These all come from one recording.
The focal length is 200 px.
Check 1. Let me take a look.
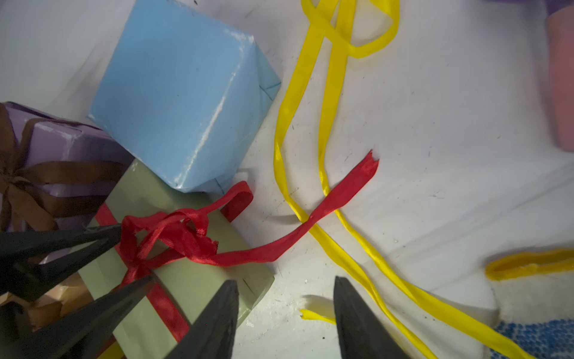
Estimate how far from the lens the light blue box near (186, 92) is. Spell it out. Seventeen centimetres.
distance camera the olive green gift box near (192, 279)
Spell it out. Seventeen centimetres.
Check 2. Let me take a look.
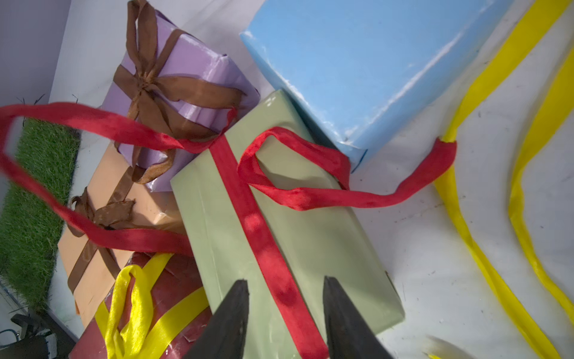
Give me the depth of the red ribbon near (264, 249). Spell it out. Fifteen centimetres.
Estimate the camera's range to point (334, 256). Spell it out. Thirteen centimetres.
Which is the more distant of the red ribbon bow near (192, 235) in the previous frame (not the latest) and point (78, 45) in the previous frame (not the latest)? Point (78, 45) in the previous frame (not the latest).
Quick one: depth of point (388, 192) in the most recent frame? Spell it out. Eighteen centimetres.
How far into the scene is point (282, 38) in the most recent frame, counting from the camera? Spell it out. Fifteen centimetres.
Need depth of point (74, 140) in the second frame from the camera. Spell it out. Thirty-nine centimetres.
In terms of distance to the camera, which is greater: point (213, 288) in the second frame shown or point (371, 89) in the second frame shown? Point (213, 288) in the second frame shown.
